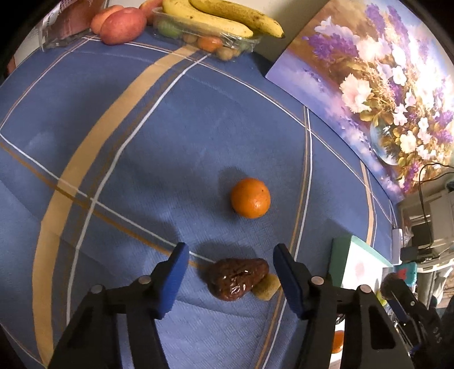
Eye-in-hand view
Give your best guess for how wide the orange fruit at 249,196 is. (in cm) roughly 3.4 centimetres
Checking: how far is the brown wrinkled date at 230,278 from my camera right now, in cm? roughly 11.5 centimetres
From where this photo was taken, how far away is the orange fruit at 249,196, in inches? roughly 5.5 inches
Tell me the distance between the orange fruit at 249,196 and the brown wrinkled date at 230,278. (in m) roughly 0.065 metres
